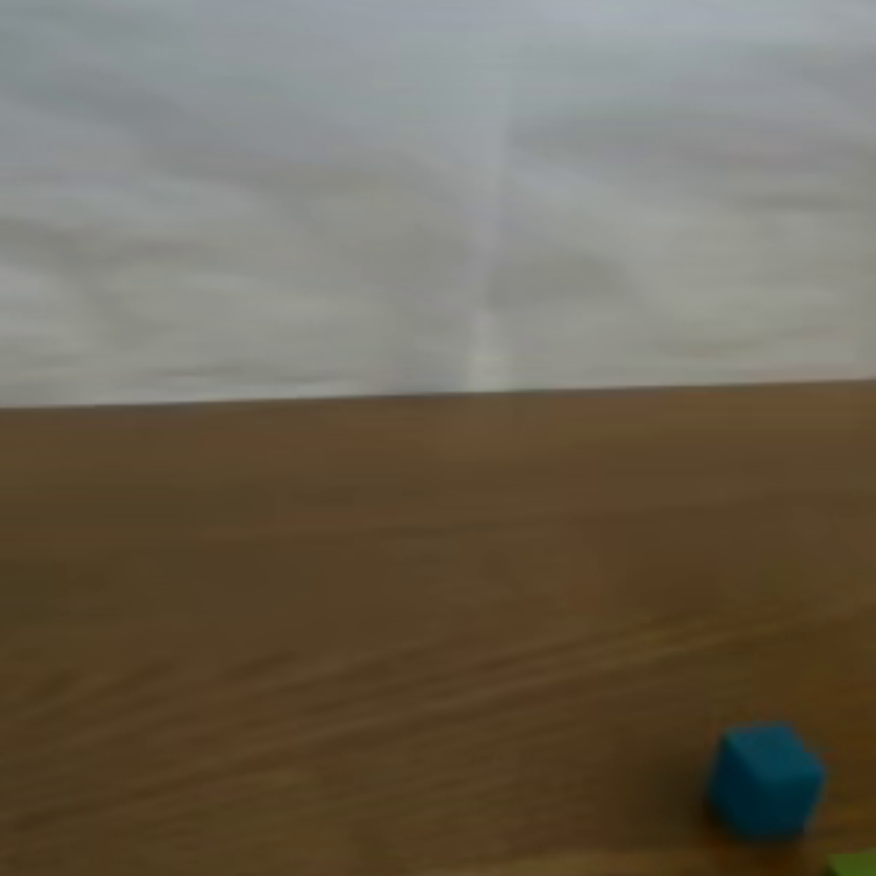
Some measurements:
**Is the 0.02 m finger gap too small to fit the blue cube @ [766, 779]? True or false?**
True.

**Tell me which way the blue cube @ [766, 779] should move sideways to be centred in the frame.**
Left.

**Hey, the place where the blue cube @ [766, 779] is: how would the green cube @ [858, 871] have to move to get there, in the camera's left/right, up/down and forward/back?**
0.014 m to the left, 0.018 m up and 0.035 m forward.

